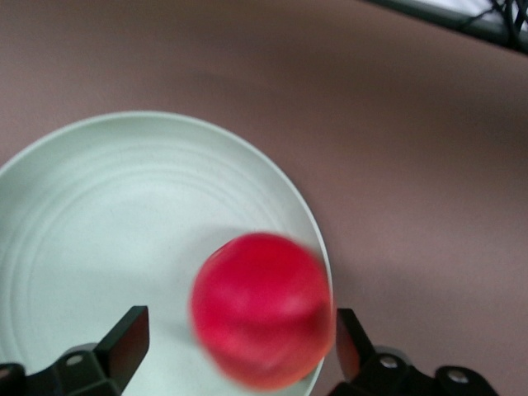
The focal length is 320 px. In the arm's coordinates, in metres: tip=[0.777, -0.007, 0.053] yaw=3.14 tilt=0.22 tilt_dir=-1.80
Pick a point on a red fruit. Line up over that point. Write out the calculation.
Red fruit: pixel (262, 320)
Spot straight below the gripper: (245, 315)
Gap right in the picture ≈ 0.008 m
Gap up in the picture ≈ 0.001 m
Picture right, in the arm's axes = (cos(yaw), sin(yaw)) = (cos(3.14), sin(3.14)) = (-1.000, 0.002)
Picture up, in the arm's axes = (-sin(yaw), cos(yaw)) = (-0.002, -1.000)
Move = gap right × picture right + gap up × picture up = 0.008 × (-1.000, 0.002) + 0.001 × (-0.002, -1.000) = (-0.008, -0.001) m
Target = tip + move = (0.777, -0.007) + (-0.008, -0.001) = (0.769, -0.008) m
Distance to move = √((-0.008)² + (-0.001)²) = 0.008 m
Lined up before the move (within 0.02 m)? 0.008 < 0.02, so yes
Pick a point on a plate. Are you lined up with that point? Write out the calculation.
Plate: pixel (124, 214)
Spot straight below the gripper: (245, 315)
Gap right in the picture ≈ -0.081 m
Gap up in the picture ≈ 0.056 m
Picture right, in the arm's axes = (cos(yaw), sin(yaw)) = (cos(3.14), sin(3.14)) = (-1.000, 0.002)
Picture up, in the arm's axes = (-sin(yaw), cos(yaw)) = (-0.002, -1.000)
Move = gap right × picture right + gap up × picture up = -0.081 × (-1.000, 0.002) + 0.056 × (-0.002, -1.000) = (0.081, -0.056) m
Target = tip + move = (0.777, -0.007) + (0.081, -0.056) = (0.858, -0.063) m
Distance to move = √(0.081² + (-0.056)²) = 0.098 m
Lined up (within 0.02 m)? 0.098 ≥ 0.02, so no
